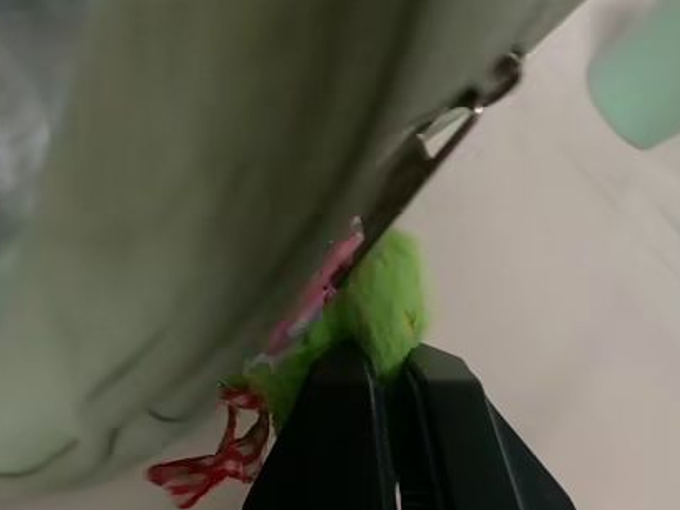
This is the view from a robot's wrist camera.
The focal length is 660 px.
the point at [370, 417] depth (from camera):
7 centimetres
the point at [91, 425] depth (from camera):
12 centimetres
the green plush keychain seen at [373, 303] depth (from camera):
8 centimetres
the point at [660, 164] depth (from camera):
32 centimetres
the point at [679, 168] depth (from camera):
33 centimetres
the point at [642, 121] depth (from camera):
31 centimetres
